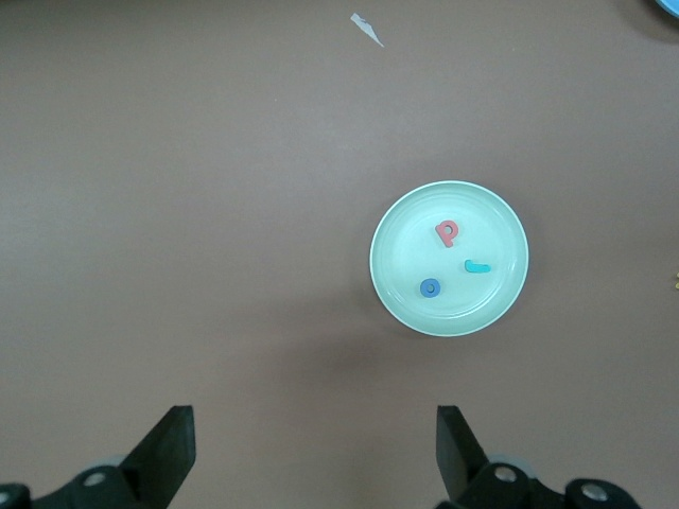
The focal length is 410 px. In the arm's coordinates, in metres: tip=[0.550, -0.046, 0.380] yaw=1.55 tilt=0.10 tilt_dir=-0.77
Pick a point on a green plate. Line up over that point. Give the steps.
Green plate: at (447, 291)
Going straight down, the gripper lands at: (355, 258)
Error right in the image ≈ 0.120 m
Error up in the image ≈ -0.044 m
Image right, in the arm's axes = (cos(yaw), sin(yaw)) = (cos(1.55), sin(1.55)) = (0.021, 1.000)
Image up, in the arm's axes = (-sin(yaw), cos(yaw)) = (-1.000, 0.021)
Move = error right × image right + error up × image up = 0.120 × (0.021, 1.000) + (-0.044) × (-1.000, 0.021) = (0.047, 0.119) m
Goal = tip + move = (0.550, -0.046) + (0.047, 0.119) = (0.597, 0.073) m
Distance to move = √(0.047² + 0.119²) = 0.128 m
Lined up before the move (within 0.02 m)? 0.128 ≥ 0.02, so no
